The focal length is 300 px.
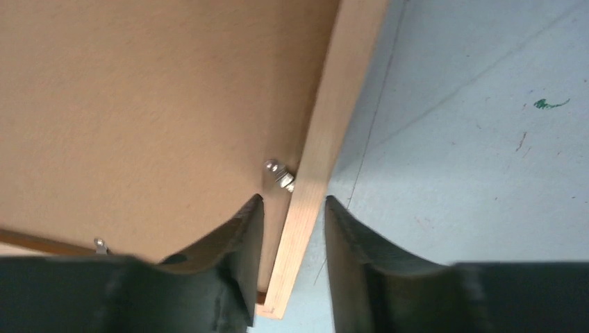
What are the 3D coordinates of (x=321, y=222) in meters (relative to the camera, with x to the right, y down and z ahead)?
(0.014, 0.033, 0.178)

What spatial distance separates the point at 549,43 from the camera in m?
0.111

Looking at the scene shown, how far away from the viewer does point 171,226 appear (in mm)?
181

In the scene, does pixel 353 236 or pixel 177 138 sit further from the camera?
pixel 177 138

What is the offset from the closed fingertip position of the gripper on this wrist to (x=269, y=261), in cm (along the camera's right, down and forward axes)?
(-1.6, 4.2, 3.7)

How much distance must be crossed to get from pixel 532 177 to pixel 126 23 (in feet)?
0.635

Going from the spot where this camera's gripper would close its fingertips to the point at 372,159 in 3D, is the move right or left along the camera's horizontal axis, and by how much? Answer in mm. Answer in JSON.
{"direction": "right", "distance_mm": 39}

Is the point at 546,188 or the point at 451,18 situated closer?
the point at 451,18

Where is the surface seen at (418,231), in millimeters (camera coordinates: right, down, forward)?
(70, 37, 173)

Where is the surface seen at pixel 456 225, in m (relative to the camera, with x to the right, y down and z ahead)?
(0.089, 0.033, 0.166)

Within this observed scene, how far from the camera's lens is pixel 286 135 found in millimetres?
136

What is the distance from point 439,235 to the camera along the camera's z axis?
6.78 inches

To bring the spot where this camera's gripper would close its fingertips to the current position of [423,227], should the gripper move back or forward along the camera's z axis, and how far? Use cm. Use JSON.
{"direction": "forward", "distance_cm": 2.1}

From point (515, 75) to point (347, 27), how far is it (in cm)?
7.4

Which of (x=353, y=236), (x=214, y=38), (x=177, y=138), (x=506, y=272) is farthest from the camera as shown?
(x=177, y=138)

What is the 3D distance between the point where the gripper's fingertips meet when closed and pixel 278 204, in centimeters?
1.4

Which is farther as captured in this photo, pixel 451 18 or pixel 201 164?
pixel 201 164

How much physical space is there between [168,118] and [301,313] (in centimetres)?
18.1

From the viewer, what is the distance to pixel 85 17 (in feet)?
0.386

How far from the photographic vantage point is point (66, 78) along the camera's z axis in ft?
0.439

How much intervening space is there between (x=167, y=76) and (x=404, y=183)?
124mm

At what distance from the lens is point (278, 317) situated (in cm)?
20.7

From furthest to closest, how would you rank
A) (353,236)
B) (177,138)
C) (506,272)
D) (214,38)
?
(177,138) > (214,38) > (353,236) > (506,272)

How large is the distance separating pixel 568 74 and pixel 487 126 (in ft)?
0.107

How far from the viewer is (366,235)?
0.093 meters

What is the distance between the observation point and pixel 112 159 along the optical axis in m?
0.157

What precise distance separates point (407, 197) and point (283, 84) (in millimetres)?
90
